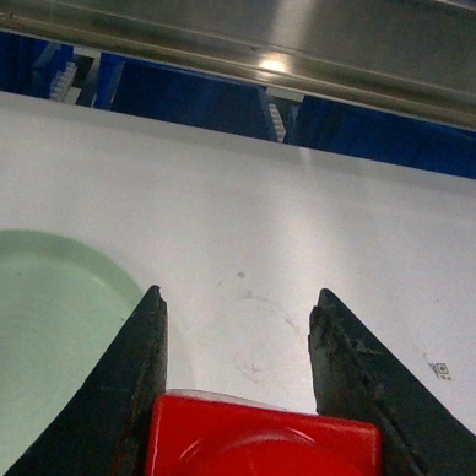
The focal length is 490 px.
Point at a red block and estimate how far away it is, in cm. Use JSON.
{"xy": [200, 438], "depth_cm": 6.9}
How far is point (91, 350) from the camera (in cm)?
29.8
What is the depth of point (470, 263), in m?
0.440
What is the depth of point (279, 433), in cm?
6.8
